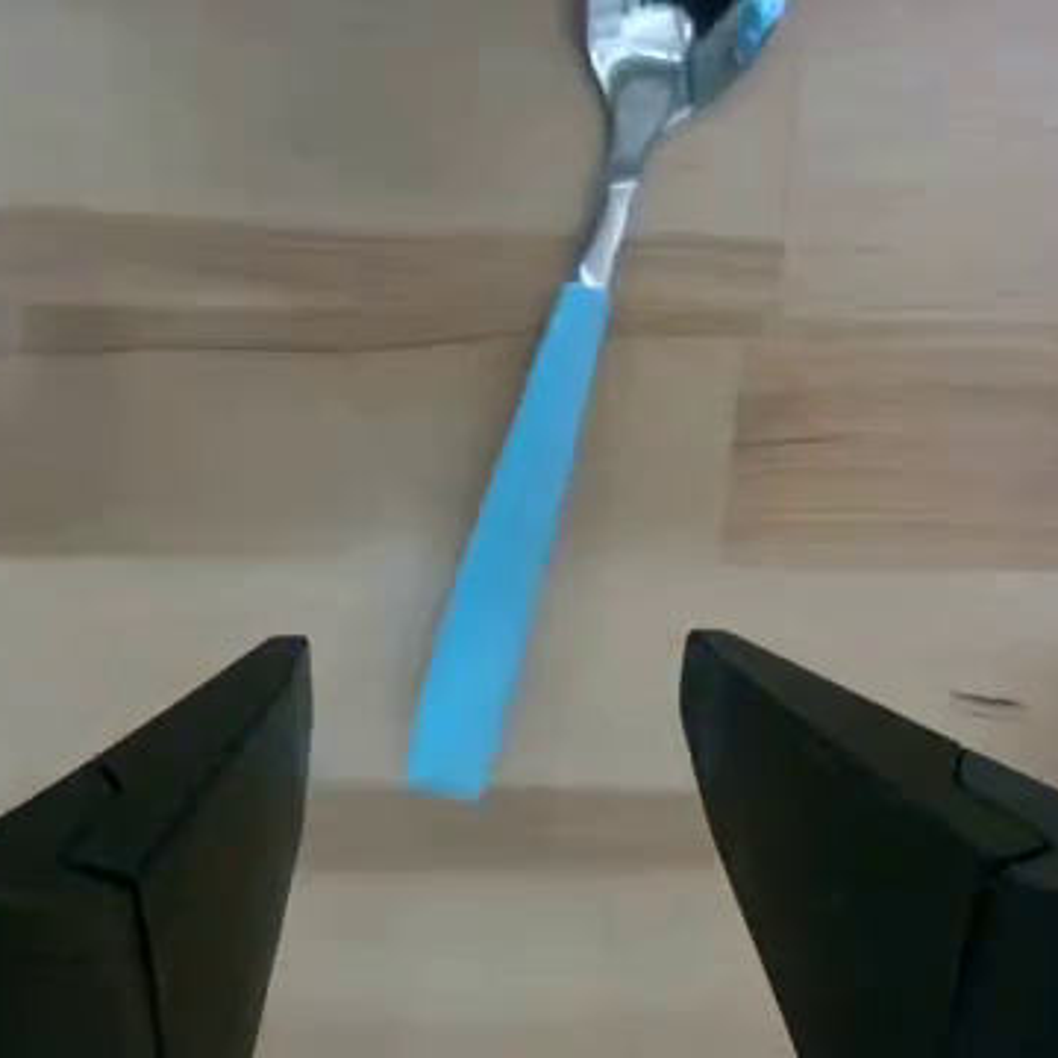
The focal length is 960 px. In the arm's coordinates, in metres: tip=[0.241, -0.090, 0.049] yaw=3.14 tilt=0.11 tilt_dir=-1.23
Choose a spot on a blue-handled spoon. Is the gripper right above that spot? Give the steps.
Blue-handled spoon: pixel (518, 530)
Spot straight below the gripper: (501, 553)
Offset right in the image ≈ 0.003 m
Offset up in the image ≈ 0.004 m
Image right, in the arm's axes = (cos(yaw), sin(yaw)) = (cos(3.14), sin(3.14)) = (-1.000, 0.002)
Image up, in the arm's axes = (-sin(yaw), cos(yaw)) = (-0.002, -1.000)
Move = offset right × image right + offset up × image up = 0.003 × (-1.000, 0.002) + 0.004 × (-0.002, -1.000) = (-0.003, -0.004) m
New position = tip + move = (0.241, -0.090) + (-0.003, -0.004) = (0.238, -0.094) m
Distance to move = √((-0.003)² + (-0.004)²) = 0.005 m
Lined up (within 0.02 m)? 0.005 < 0.02, so yes
